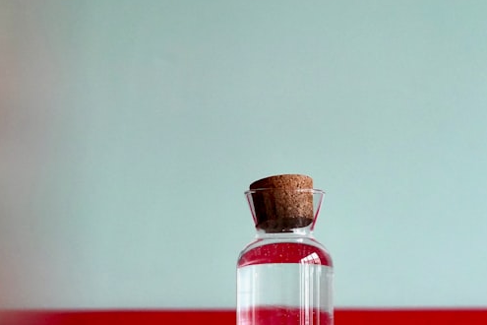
**Question:** How much is the distance from the cork stopper near (282, 202) to the glass bottle near (285, 310) (centimeters)?
**Answer:** 10 cm

**Question:** Give your best guess for how wide the cork stopper is. Answer in centimeters.
**Answer:** 5 cm

**Question:** Estimate the distance from the camera to the cork stopper. Answer in centimeters.
**Answer:** 101 cm

